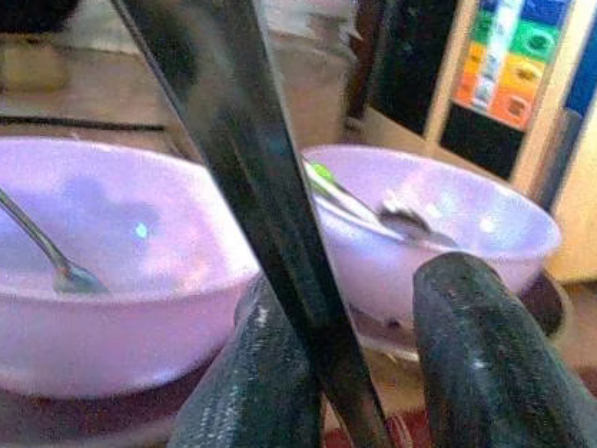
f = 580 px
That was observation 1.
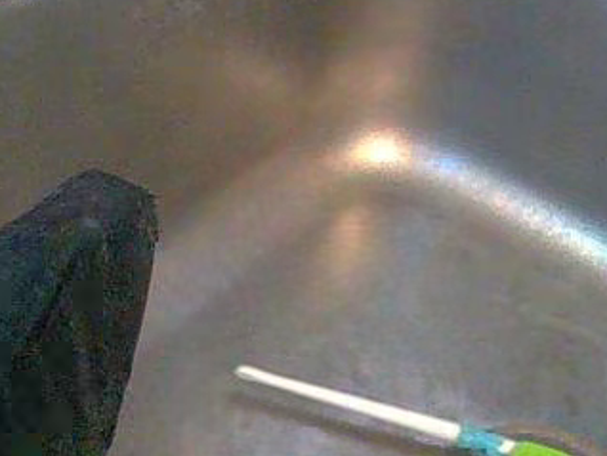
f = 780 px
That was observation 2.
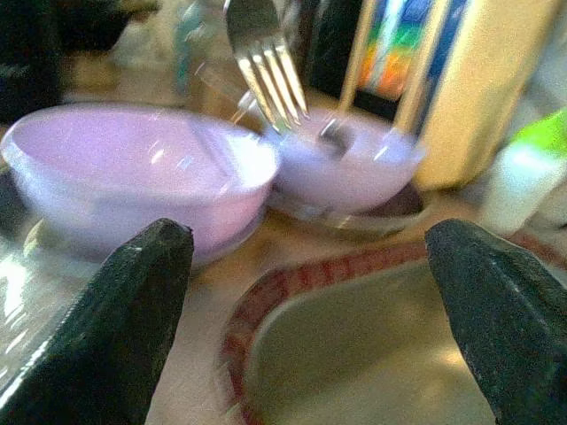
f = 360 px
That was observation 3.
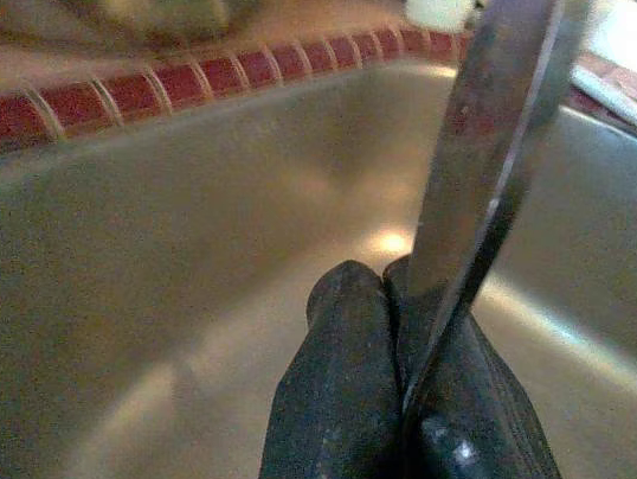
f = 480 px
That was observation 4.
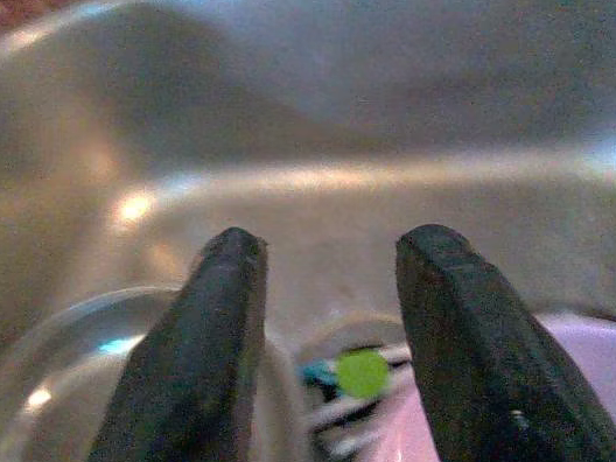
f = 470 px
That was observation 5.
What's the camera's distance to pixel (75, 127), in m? 0.253 m
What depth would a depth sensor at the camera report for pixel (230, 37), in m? 0.239 m
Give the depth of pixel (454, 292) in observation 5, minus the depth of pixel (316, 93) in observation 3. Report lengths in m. -0.374 m
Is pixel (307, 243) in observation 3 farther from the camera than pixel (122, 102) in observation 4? yes
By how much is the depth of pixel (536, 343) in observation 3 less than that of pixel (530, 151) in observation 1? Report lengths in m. 0.264 m
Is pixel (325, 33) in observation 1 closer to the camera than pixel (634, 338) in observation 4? no
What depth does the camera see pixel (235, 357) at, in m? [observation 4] 0.252 m
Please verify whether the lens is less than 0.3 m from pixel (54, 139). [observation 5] yes
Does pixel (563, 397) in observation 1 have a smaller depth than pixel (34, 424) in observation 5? yes
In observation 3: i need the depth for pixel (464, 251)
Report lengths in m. 0.081 m
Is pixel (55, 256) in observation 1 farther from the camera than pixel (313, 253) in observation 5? no
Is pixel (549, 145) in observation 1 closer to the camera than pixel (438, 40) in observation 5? no
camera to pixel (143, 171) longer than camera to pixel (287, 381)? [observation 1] yes
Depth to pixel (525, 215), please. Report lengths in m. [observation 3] 0.324 m
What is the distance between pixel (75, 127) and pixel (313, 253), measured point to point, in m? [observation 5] 0.154 m
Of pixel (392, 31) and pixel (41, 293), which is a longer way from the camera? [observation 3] pixel (392, 31)
